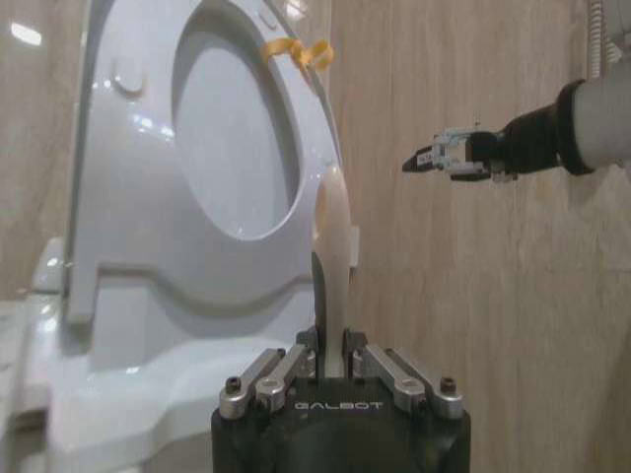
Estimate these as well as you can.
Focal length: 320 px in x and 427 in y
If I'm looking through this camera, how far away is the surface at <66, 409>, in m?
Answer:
~0.308 m
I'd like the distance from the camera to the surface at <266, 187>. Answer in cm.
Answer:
~54.4 cm
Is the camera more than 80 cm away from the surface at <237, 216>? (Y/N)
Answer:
N
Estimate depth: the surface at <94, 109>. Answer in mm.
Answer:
~329 mm
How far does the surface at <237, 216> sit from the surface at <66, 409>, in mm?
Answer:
~275 mm
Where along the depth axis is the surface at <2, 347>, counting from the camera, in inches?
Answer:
~11.5 in
